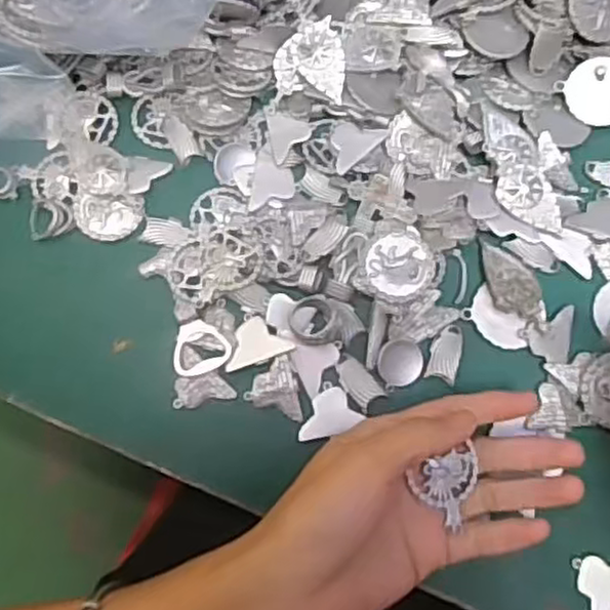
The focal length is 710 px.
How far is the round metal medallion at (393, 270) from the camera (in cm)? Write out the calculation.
Edge pixels: (359, 266), (437, 265)
Real span ≈ 4.0 cm
Apparent span = sqrt((437 - 359)^2 + (266 - 265)^2) = 78 px
Distance from the camera = focal length * real span / apparent span = 710 * 4.0 / 78 = 36.4 cm
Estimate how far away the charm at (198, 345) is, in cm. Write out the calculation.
Edge pixels: (174, 348), (232, 348)
Real span ≈ 3.0 cm
Apparent span = 232 - 174 = 58 px
Distance from the camera = focal length * real span / apparent span = 710 * 3.0 / 58 = 36.7 cm
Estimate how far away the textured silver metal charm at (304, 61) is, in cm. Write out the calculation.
Edge pixels: (327, 17), (327, 102)
Real span ≈ 4.7 cm
Apparent span = 102 - 17 = 85 px
Distance from the camera = focal length * real span / apparent span = 710 * 4.7 / 85 = 39.3 cm
